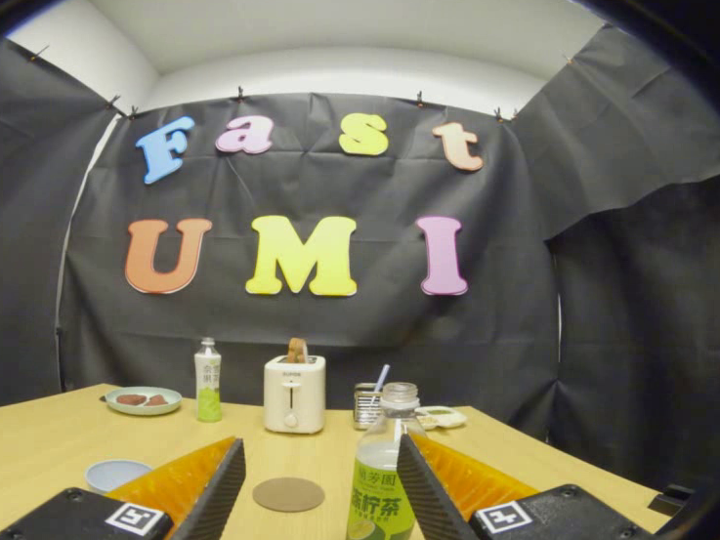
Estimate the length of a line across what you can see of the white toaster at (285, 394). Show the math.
Physical size ≈ 11.9 cm
Edges: (264, 394), (324, 394)
Size in the image = 324 − 264 = 60 px
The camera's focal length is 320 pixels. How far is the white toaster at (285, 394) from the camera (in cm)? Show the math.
Distance = focal length × physical size / size in the image = 320 × 11.9 / 60 = 63.5 cm
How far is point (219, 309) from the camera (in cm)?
92.5
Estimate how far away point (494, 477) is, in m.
0.09
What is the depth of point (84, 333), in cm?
92.7
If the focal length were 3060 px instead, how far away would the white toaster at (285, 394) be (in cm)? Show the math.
Distance = focal length × physical size / size in the image = 3060 × 11.9 / 60 = 606.9 cm
